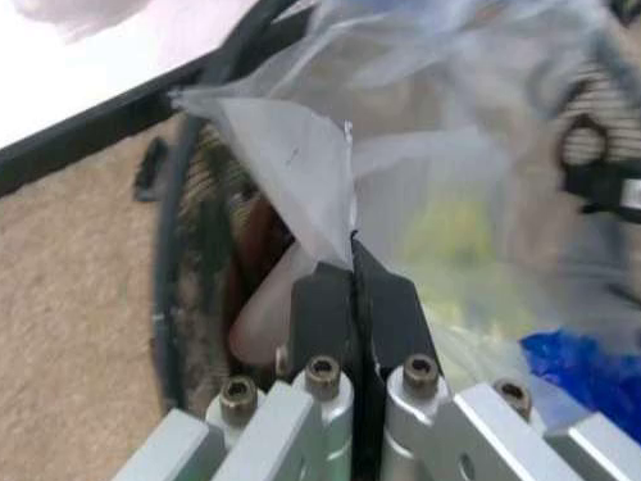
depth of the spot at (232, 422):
0.09m
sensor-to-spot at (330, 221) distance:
0.14m
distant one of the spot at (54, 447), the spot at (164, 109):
the spot at (164, 109)
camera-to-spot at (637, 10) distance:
0.58m
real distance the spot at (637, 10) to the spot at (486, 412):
0.70m
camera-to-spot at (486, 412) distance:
0.07m
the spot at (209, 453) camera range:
0.08m
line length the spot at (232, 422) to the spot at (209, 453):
0.01m
